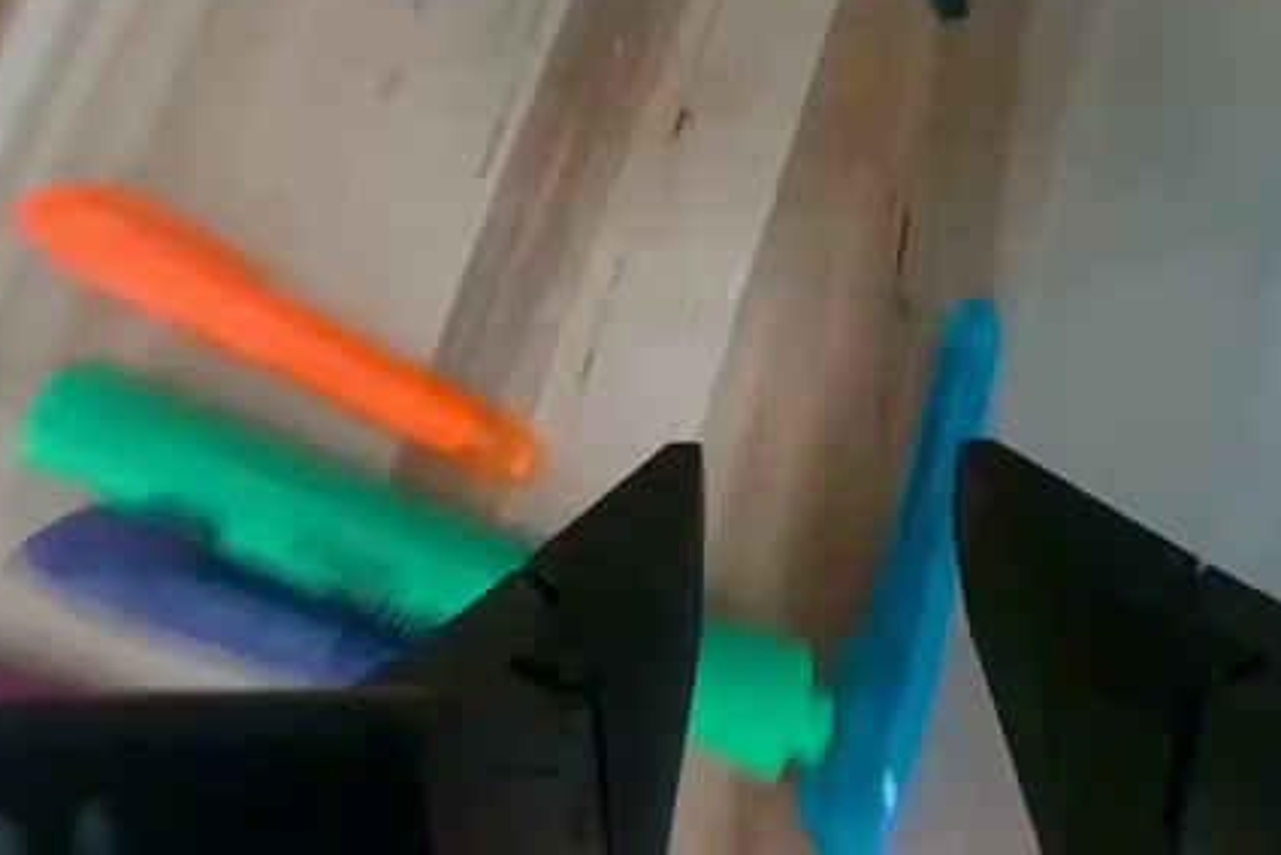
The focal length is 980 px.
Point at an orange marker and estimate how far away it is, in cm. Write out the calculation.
Location: (258, 318)
Endpoints: (26, 195), (535, 459)
Span in the image = √((535 - 26)² + (459 - 195)²) = 573 px
True span ≈ 9.3 cm
Depth = focal length · true span / span in the image = 980 · 9.3 / 573 = 15.9 cm
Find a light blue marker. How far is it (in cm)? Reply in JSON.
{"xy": [904, 560], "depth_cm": 15.0}
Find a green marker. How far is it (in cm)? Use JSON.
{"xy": [382, 545], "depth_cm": 13.7}
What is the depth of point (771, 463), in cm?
15.7
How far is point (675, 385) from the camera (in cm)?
15.8
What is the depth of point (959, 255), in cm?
16.5
